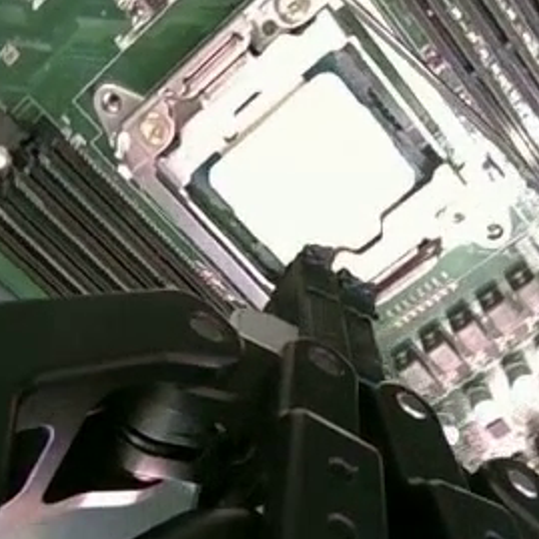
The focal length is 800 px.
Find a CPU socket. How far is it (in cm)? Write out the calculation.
Position in the image: (299, 133)
Opposite edges: (207, 43), (428, 269)
Apparent span = sqrt((428 - 207)^2 + (269 - 43)^2) = 316 px
Real span ≈ 8.3 cm
Depth = focal length * real span / apparent span = 800 * 8.3 / 316 = 21.0 cm
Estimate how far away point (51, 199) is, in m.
0.216
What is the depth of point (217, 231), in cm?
21.7
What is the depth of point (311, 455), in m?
0.091
